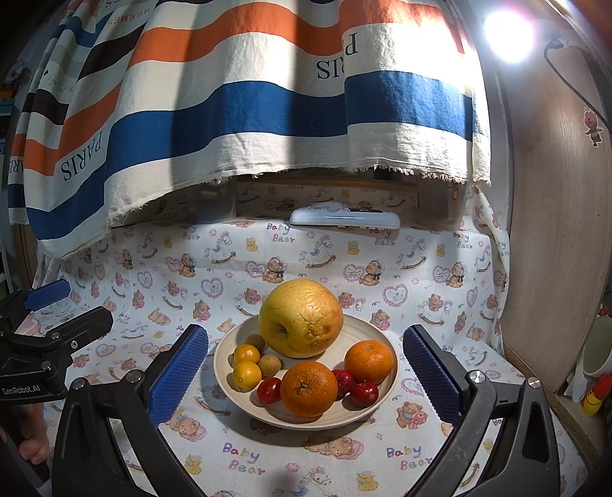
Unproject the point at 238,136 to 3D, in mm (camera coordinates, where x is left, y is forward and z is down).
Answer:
(72, 217, -128)

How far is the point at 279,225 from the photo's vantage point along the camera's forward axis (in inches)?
11.80

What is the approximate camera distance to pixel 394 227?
0.901 feet

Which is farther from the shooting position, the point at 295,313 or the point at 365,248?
the point at 365,248

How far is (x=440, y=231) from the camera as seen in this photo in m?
0.296

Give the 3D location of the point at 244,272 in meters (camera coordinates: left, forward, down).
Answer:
(0.085, 0.315, 0.020)

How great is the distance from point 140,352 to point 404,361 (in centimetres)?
33.7

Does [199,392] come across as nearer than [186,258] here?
Yes

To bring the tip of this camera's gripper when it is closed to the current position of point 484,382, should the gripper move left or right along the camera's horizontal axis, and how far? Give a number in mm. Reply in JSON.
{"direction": "right", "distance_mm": 59}

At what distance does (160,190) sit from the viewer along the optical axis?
23.0 centimetres

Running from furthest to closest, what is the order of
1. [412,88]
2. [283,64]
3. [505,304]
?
[505,304]
[283,64]
[412,88]

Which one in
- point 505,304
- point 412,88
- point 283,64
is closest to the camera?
point 412,88

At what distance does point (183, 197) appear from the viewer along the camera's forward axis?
0.403 m

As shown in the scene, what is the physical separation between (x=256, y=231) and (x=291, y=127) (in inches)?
5.67

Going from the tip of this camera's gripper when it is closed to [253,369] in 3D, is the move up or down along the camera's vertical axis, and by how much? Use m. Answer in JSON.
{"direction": "down", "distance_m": 0.071}

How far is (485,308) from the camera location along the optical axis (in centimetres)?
30.0

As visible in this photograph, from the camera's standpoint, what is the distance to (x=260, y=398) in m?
0.182

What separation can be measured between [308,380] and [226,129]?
254mm

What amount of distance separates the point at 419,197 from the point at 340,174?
16.8 centimetres

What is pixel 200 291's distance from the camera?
12.74 inches

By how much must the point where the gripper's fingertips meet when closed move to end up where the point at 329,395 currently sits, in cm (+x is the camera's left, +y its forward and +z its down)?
(-1.8, 3.6, 7.4)

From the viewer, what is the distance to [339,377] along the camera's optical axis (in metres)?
0.197

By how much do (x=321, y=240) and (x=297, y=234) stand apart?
31 mm

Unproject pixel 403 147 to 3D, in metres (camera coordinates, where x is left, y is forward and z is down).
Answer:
(-0.100, 0.208, -0.114)

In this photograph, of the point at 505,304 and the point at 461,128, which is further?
the point at 505,304

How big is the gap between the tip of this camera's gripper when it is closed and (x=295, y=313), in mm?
93

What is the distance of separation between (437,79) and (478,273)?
280 millimetres
